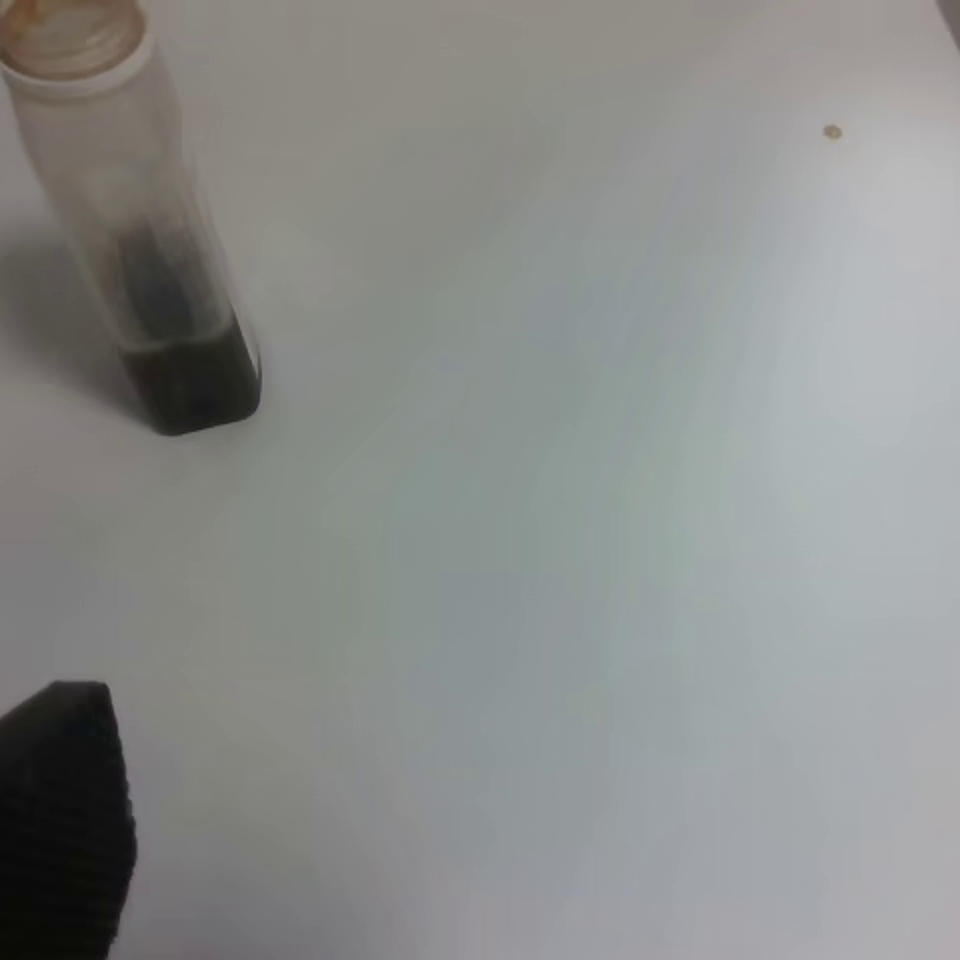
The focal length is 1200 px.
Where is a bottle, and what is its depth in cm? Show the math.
Position in the image: (129, 211)
Edge pixels: (62, 227), (197, 183)
Size in the image = √((197 − 62)² + (227 − 183)²) = 142 px
Real size ≈ 4.0 cm
Depth = focal length × real size ÷ size in the image = 1200 × 4.0 ÷ 142 = 33.8 cm
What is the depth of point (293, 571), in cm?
39.8
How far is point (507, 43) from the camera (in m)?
0.562
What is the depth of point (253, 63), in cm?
54.9
